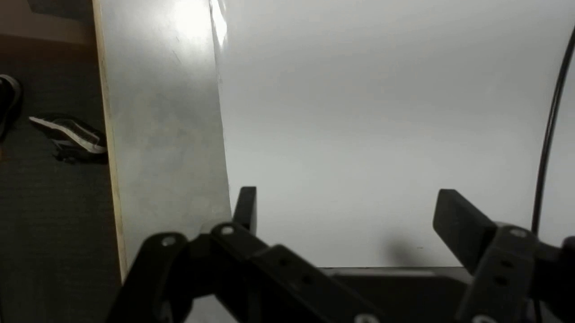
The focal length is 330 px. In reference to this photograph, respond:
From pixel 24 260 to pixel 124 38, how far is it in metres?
1.445

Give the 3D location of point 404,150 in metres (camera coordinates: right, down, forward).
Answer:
(0.098, -0.010, 0.278)

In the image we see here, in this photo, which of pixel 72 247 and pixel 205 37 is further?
pixel 72 247

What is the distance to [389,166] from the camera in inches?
11.08

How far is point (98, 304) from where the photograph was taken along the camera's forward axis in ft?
4.201

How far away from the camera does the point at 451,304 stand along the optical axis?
3.31 inches

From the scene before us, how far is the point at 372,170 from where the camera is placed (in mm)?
285

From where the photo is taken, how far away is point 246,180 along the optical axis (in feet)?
1.014

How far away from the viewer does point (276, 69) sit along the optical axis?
0.295 m

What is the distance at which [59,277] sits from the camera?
130.5 cm

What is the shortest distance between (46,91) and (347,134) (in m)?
1.414

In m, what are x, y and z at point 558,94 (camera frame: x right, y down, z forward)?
(0.205, -0.052, 0.250)

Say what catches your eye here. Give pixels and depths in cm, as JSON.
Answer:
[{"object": "glossy white rectangular board", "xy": [351, 112], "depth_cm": 28.5}]

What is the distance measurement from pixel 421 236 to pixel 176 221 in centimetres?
23.0

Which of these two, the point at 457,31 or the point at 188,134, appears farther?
the point at 188,134

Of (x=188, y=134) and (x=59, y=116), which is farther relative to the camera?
(x=59, y=116)

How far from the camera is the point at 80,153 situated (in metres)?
1.218

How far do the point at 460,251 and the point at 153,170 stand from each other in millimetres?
283
